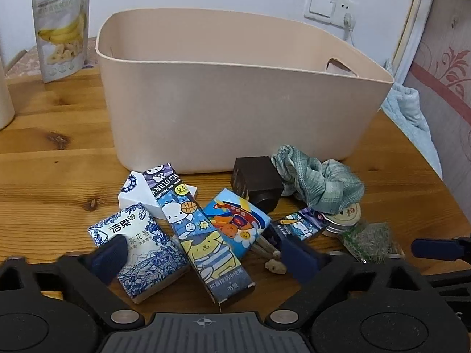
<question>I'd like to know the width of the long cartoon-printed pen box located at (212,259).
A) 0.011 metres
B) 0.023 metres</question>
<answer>B) 0.023 metres</answer>
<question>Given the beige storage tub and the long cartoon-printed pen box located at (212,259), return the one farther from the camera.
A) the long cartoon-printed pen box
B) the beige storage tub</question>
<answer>B) the beige storage tub</answer>
